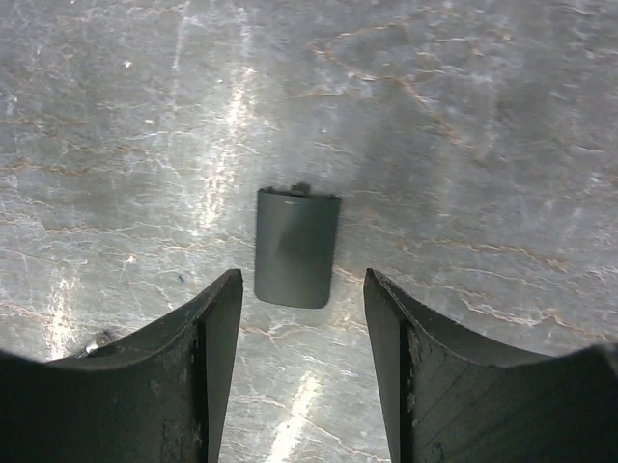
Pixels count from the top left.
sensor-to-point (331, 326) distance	19.4cm
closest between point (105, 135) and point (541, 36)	Point (541, 36)
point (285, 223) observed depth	17.4cm
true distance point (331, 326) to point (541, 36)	15.4cm
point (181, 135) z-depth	17.5cm
